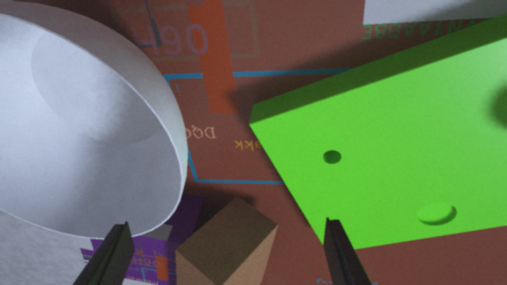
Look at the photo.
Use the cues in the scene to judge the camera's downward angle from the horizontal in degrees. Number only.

50

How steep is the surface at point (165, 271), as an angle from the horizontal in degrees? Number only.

0

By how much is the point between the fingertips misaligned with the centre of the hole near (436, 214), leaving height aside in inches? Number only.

6

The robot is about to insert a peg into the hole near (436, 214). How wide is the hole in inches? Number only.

1

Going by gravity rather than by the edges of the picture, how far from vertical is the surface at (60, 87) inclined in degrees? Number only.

90

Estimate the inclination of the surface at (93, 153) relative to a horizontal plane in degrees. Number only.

52

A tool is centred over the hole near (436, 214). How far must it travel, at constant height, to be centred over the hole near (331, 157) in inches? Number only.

4

